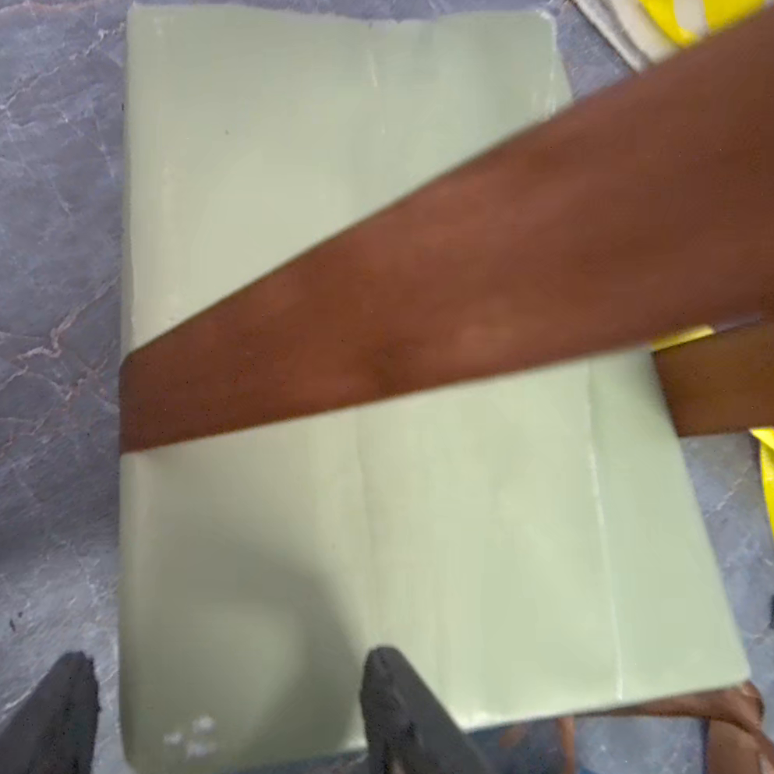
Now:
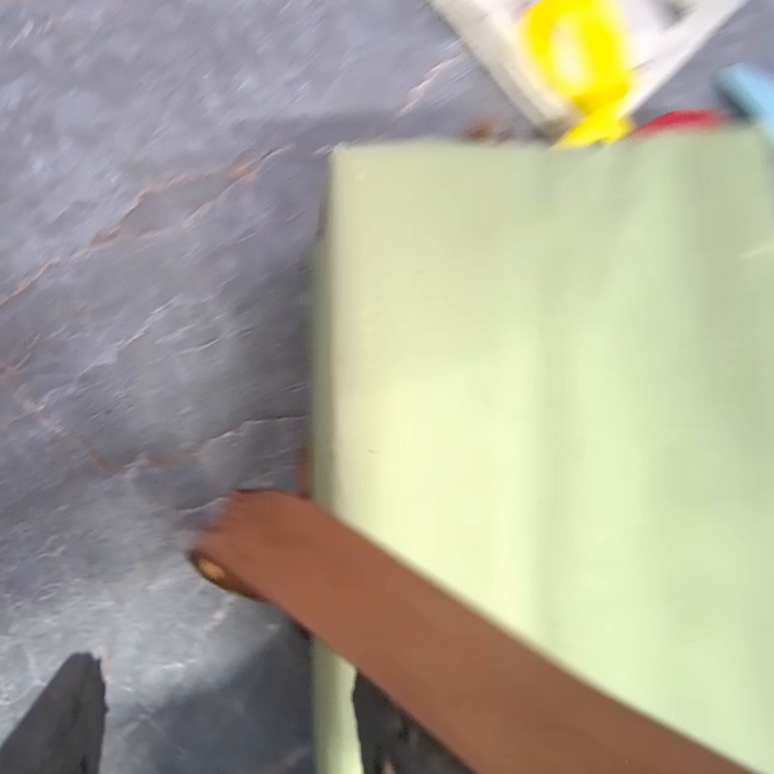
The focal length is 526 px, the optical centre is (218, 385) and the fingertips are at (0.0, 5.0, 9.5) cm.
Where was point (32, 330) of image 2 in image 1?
[110, 335]
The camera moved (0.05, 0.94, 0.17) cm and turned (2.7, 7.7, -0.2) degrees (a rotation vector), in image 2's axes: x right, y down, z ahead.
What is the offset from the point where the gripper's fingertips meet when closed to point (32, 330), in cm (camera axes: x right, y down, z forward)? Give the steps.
Same point in image 1: (110, 335)
Lens distortion: small
Without the rotation = (110, 335) rotated by (-2.7, -7.7, 0.2) degrees = (34, 358)
Parallax in y = 358 - 330 = 28 px
Pixels from centre = 358 - 385 = -27 px
Depth = (focal length * move down - pixels from centre * move ahead) / parallax = (526 * 0.94 - (-27) * 0.17) / 28 = (494.44 - (-4.59)) / 28 = 499.03 / 28 = 17.8 cm
Right of the camera: about -6.3 cm
Down from the camera: about -1.7 cm
Offset = (right, down, depth) - fingertips = (-6.3, -1.7, 17.8) - (0.0, 5.0, 9.5) = (-6.3, -6.7, 8.3) cm
Between the fingers? no
